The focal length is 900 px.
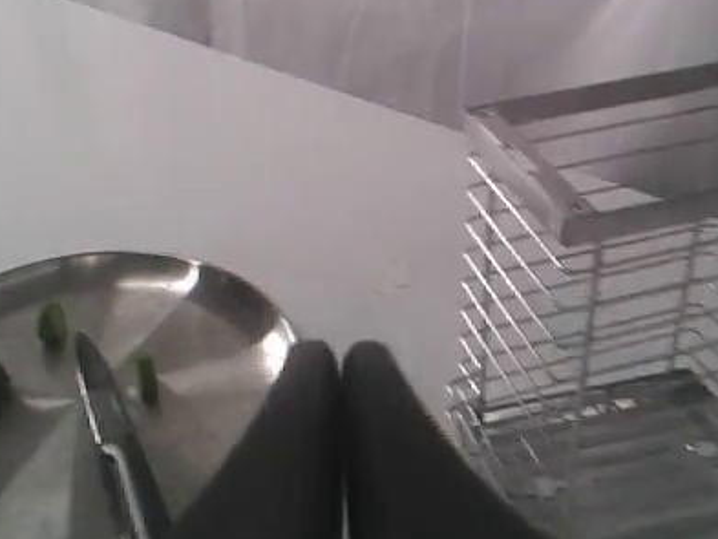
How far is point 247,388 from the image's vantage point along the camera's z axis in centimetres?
54.1

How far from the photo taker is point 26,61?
913 millimetres

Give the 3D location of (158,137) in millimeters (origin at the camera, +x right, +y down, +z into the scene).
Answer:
(-180, -118, 795)

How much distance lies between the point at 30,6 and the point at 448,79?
51.3 cm

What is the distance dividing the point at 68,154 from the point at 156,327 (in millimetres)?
257

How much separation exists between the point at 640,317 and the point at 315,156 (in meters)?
0.310

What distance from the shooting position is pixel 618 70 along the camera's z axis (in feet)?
2.644

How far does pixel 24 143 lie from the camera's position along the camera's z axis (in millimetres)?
772

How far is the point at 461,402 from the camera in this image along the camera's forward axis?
54.5 cm

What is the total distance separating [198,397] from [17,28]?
63.8cm

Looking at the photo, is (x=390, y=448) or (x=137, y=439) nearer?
(x=390, y=448)

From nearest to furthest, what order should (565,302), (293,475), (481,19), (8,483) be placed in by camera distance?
1. (293,475)
2. (8,483)
3. (565,302)
4. (481,19)

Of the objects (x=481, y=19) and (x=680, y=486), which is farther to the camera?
(x=481, y=19)

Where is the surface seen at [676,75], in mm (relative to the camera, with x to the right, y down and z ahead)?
(152, -93, 434)

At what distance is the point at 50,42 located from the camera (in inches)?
37.62

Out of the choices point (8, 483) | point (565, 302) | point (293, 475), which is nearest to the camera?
point (293, 475)

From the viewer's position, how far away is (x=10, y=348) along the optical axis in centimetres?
55.7

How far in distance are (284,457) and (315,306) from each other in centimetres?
53.1

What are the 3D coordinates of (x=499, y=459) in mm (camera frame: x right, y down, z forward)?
(77, 103, 513)

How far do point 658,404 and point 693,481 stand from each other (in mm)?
56

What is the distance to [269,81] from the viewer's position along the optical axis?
2.981ft

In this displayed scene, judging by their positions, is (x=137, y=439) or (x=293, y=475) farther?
(x=137, y=439)

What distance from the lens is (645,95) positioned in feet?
1.415
